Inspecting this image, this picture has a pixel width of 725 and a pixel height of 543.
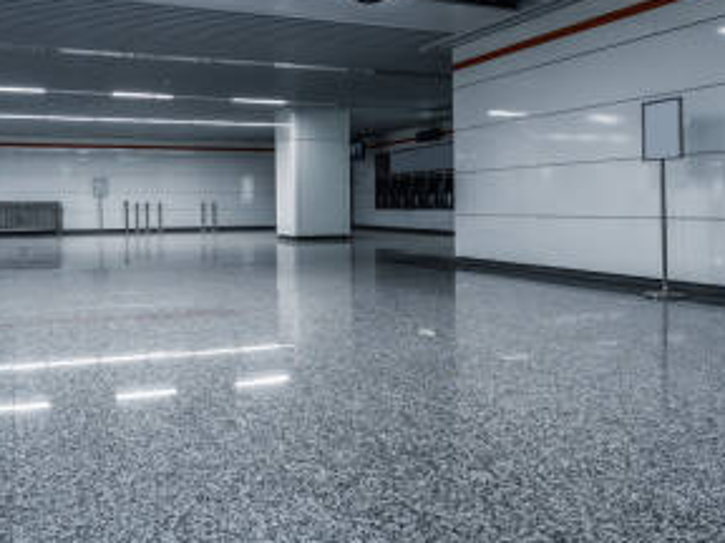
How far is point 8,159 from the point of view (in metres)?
24.5

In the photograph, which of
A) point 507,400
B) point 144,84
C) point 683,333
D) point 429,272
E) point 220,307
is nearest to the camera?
point 507,400

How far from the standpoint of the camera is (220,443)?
3.03 meters

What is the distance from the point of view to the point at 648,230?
27.9 ft

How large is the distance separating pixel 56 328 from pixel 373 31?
7073mm

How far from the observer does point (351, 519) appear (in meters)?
2.32

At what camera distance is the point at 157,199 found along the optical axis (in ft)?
87.6

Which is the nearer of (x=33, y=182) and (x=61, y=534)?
(x=61, y=534)

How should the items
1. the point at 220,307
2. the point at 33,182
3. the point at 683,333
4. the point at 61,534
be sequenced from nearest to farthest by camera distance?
the point at 61,534 < the point at 683,333 < the point at 220,307 < the point at 33,182

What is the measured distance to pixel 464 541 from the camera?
7.20ft

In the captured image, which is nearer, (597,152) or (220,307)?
(220,307)

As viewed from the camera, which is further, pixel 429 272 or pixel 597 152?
pixel 429 272

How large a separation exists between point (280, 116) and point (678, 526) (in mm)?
18214

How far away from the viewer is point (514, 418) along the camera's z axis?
348cm

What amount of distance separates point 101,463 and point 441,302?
16.9ft

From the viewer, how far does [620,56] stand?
870 centimetres

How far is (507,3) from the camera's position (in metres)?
9.50

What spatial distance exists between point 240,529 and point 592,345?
3.69m

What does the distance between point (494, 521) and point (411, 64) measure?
1217cm

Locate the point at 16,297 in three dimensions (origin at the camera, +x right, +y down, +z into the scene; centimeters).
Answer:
(-405, 30, 780)

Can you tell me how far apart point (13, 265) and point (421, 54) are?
8.48 metres

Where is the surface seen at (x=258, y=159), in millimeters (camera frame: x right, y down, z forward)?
(-4424, -4716, 28334)

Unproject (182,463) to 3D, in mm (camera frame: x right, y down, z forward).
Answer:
(-729, 762, 2784)
